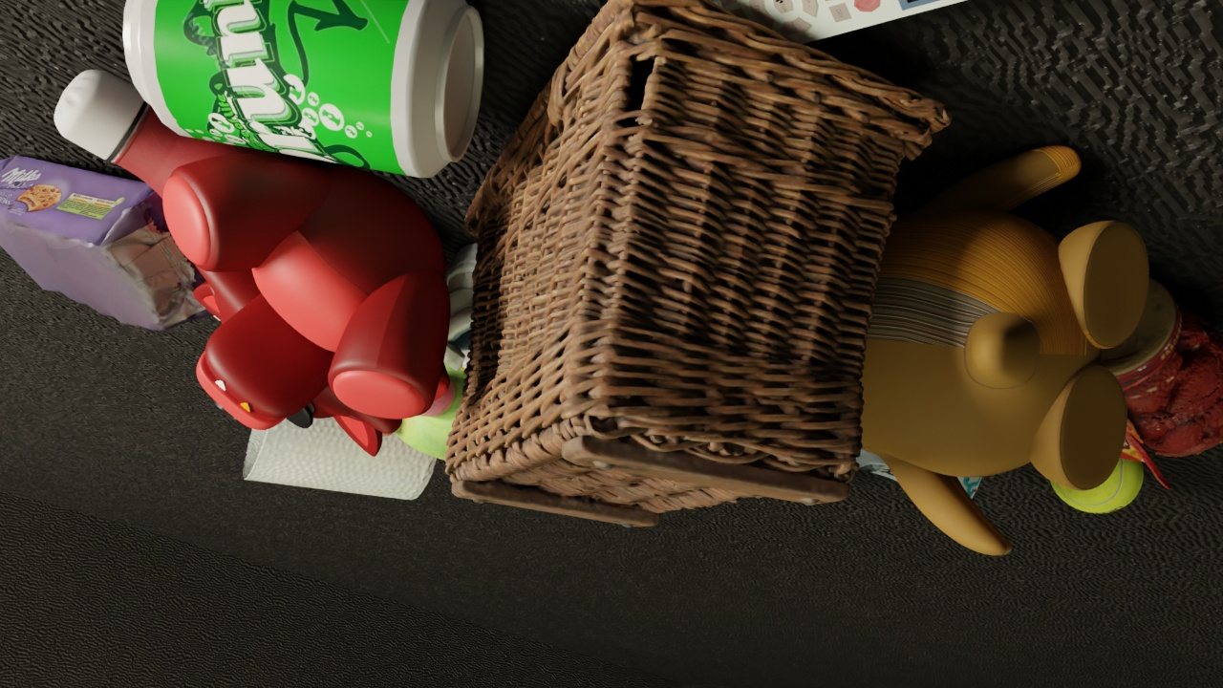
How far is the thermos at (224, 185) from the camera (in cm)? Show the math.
Edge pixels: (55, 125), (445, 274)
Real size across the view ≈ 25.9 cm
Size in pixels = √((445 − 55)² + (274 − 125)²) = 417 px
Focal length ≈ 880 px
Depth = focal length × real size ÷ size in pixels = 880 × 25.9 ÷ 417 = 54.7 cm
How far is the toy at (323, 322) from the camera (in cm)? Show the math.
Edge pixels: (263, 153), (263, 429)
Real size across the view ≈ 15.0 cm
Size in pixels = 429 − 153 = 276 px
Depth = focal length × real size ÷ size in pixels = 880 × 15.0 ÷ 276 = 47.8 cm
